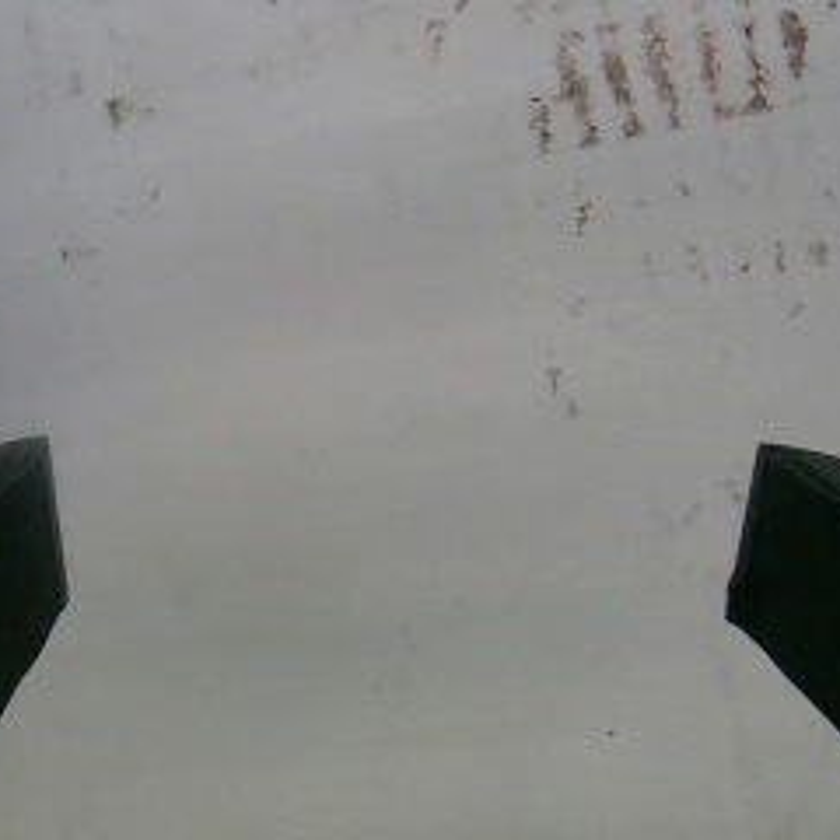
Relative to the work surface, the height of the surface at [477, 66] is zero centimetres.
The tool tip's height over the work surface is eleven centimetres.
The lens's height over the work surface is twenty-two centimetres.
